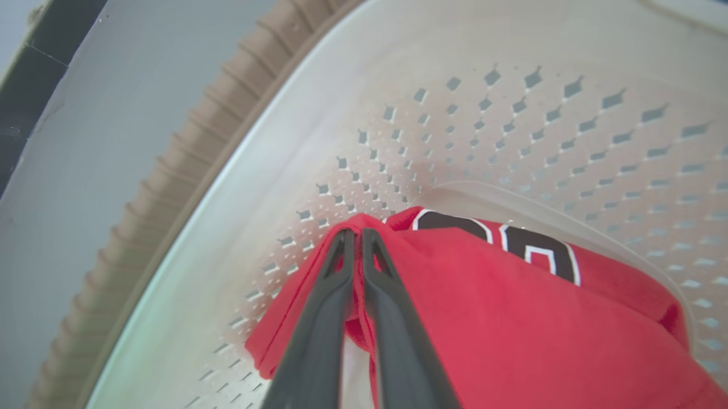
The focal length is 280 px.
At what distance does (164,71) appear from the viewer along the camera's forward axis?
0.296 meters

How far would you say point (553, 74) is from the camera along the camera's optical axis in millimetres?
81

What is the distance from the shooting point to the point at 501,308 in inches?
5.04

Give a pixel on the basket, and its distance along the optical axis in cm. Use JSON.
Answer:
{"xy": [511, 130], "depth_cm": 11.0}

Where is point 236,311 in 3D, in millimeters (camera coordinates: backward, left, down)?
(-102, 48, 35)

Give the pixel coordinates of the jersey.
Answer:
(511, 317)

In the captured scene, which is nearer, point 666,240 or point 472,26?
point 472,26

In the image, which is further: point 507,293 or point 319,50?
point 507,293

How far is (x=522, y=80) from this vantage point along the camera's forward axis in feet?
0.285

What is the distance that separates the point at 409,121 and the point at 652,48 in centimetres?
7.1

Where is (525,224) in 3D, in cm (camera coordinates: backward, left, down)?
(-15.5, -9.2, 0.4)

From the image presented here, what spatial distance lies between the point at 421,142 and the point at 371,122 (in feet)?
0.116

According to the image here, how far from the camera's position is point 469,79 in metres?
0.091

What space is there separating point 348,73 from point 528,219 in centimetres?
13.2

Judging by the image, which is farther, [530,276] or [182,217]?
[530,276]

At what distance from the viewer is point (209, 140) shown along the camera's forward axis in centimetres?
6.1

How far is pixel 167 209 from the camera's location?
0.204ft

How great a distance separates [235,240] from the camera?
3.31 inches

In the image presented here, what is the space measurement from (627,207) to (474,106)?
0.269 feet
